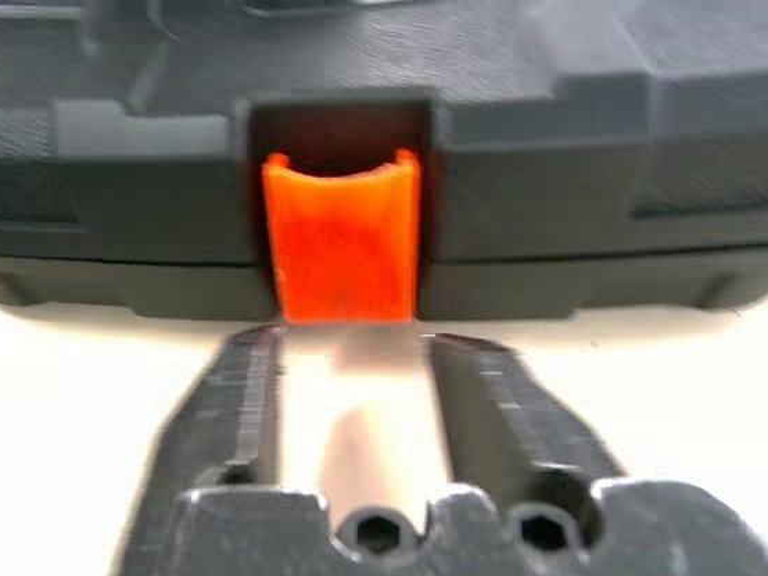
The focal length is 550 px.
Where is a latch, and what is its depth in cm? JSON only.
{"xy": [341, 236], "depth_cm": 10.3}
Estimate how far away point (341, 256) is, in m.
0.106
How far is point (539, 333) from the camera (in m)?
0.144
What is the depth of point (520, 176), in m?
0.098
